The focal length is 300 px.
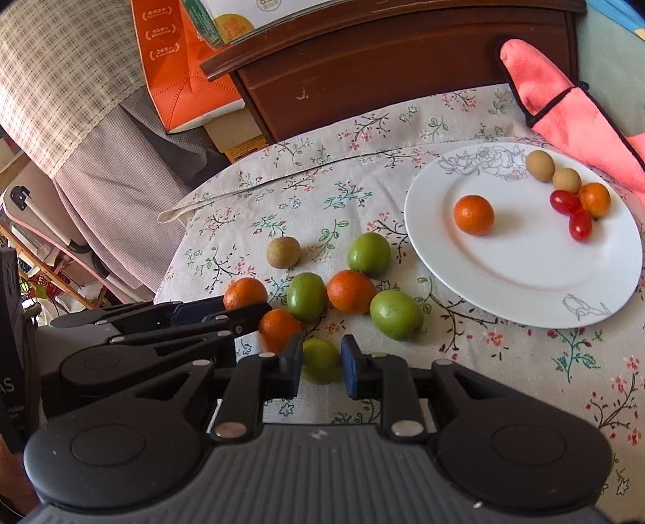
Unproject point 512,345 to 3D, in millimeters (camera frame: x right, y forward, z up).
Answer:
(112, 144, -43)

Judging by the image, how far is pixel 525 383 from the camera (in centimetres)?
12.8

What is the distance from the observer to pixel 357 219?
0.843 ft

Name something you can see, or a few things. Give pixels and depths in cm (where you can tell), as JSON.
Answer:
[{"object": "brown longan", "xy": [283, 252], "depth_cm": 24.0}, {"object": "small green fruit", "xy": [321, 360], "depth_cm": 13.6}, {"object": "pink mitt", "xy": [573, 105]}, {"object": "white plate", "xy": [524, 274], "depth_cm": 16.3}]

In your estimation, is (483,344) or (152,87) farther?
(152,87)

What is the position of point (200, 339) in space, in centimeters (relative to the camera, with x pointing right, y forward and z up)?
(-5.5, 13.1, -3.2)

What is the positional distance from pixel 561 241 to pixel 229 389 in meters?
0.228

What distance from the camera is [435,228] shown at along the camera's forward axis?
0.675 ft

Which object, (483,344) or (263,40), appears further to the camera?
(263,40)

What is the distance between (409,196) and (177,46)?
1.564 feet

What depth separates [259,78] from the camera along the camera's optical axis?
0.300 m

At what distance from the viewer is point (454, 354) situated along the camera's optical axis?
0.156 metres

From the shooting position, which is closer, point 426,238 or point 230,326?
point 230,326

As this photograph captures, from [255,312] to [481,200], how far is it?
0.556ft

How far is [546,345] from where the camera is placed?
0.442 ft

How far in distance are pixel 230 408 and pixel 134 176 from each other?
54.5cm

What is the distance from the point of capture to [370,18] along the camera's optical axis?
0.730ft

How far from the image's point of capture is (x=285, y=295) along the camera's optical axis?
23.6 centimetres
